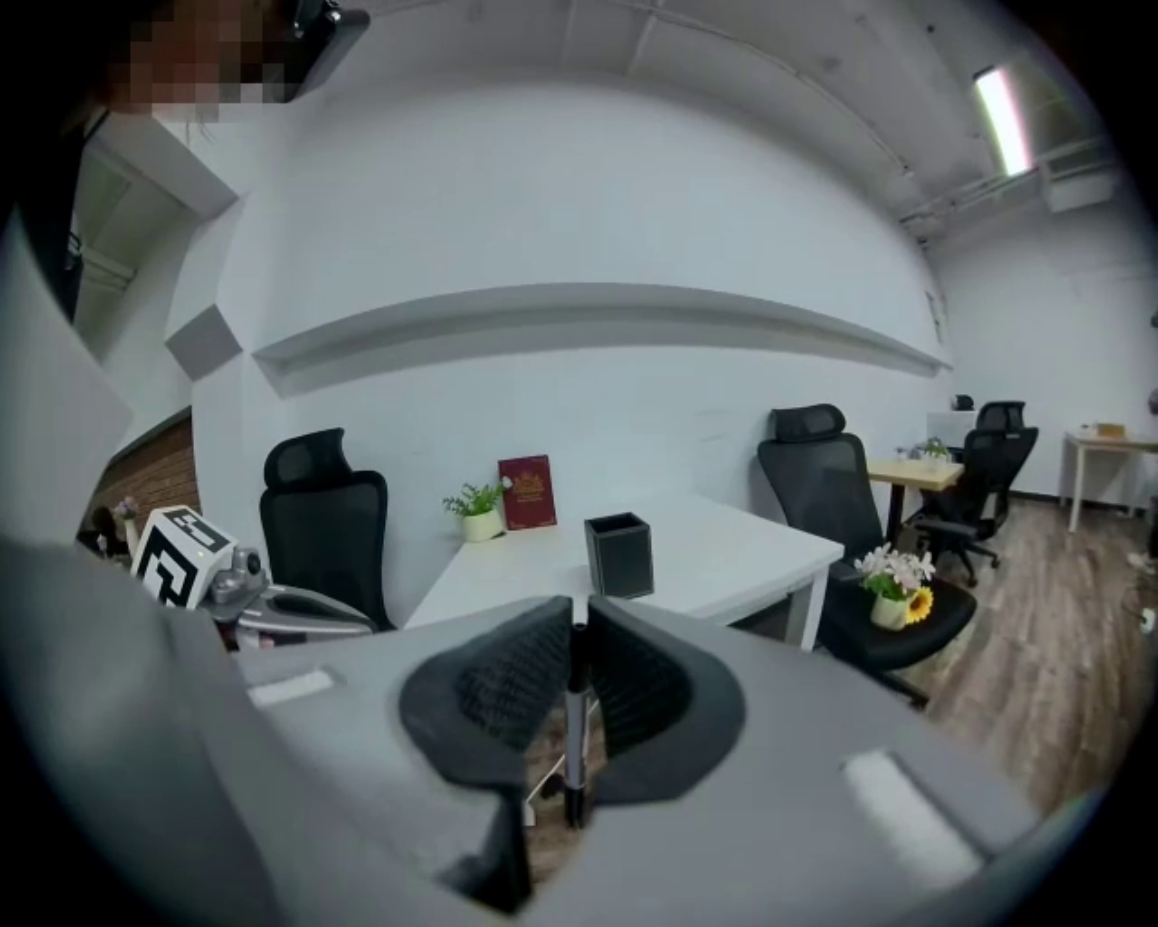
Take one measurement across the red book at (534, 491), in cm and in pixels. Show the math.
True size ≈ 16.4 cm
Opposite edges: (501, 496), (553, 489)
Size in the image = √((553 - 501)² + (496 - 489)²) = 52 px
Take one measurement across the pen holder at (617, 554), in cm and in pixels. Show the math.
True size ≈ 9.5 cm
Opposite edges: (588, 558), (651, 554)
Size in the image = √((651 - 588)² + (558 - 554)²) = 63 px
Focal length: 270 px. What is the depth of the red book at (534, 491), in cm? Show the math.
Distance = focal length · true size / size in the image = 270 · 16.4 / 52 = 85.2 cm
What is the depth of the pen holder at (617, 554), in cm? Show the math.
Distance = focal length · true size / size in the image = 270 · 9.5 / 63 = 40.7 cm
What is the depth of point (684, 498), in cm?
93.8
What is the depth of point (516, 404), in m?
0.878
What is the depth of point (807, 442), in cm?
92.9
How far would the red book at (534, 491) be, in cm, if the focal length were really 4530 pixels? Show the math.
Distance = focal length · true size / size in the image = 4530 · 16.4 / 52 = 1428.7 cm
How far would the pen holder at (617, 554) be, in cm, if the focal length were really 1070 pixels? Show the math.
Distance = focal length · true size / size in the image = 1070 · 9.5 / 63 = 161.3 cm
